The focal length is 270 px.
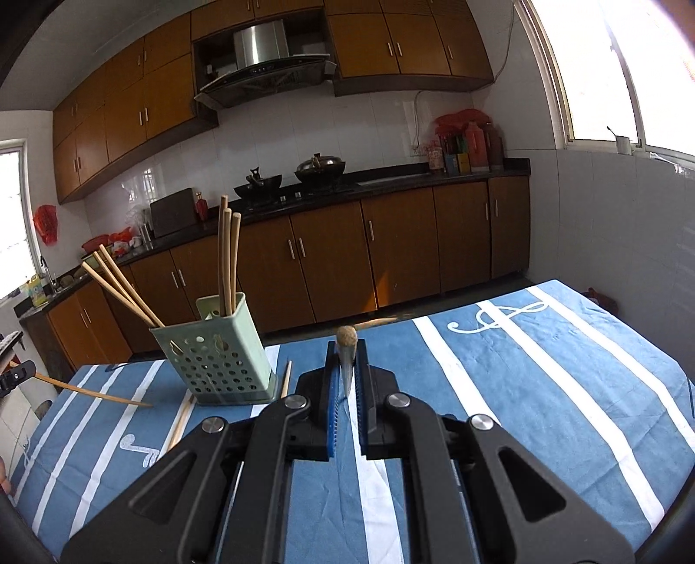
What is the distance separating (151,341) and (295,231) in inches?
52.75

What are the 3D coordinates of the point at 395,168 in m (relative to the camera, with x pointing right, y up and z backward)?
(0.355, 0.831, -1.828)

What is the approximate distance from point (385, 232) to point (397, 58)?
115.2 centimetres

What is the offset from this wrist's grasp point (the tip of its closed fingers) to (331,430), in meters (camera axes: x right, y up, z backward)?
(-0.006, -0.008, 0.058)

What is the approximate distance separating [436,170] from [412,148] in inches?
9.64

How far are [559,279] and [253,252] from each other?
1.873m

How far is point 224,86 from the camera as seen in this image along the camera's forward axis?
1.135m

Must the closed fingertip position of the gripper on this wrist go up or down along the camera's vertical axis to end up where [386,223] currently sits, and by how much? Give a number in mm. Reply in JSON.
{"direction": "up", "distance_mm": 350}

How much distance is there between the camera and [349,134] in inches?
67.55

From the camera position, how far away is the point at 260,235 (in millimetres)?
1360

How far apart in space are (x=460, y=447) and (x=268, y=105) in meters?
2.089

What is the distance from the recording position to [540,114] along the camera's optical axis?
105.8 centimetres

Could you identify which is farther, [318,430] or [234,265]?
[234,265]

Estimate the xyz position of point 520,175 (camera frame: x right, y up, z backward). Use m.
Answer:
(1.109, 0.686, -1.364)

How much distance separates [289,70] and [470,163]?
133.6 cm

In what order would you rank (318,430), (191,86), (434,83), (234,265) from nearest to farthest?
(318,430) → (234,265) → (191,86) → (434,83)

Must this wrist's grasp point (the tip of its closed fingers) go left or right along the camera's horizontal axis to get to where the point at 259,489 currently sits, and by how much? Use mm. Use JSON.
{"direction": "left", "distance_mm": 21}

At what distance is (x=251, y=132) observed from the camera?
5.341 ft

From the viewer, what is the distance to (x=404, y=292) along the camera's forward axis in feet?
5.225

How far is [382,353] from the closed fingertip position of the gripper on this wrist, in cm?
27.4

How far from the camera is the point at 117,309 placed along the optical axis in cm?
140.1

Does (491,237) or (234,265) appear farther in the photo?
(491,237)

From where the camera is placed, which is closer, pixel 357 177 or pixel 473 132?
pixel 473 132

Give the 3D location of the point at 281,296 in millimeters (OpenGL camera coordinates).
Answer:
(-377, -85, -1509)

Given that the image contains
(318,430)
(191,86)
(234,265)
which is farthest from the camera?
(191,86)

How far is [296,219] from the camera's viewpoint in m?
1.351

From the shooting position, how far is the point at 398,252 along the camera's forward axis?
58.46 inches
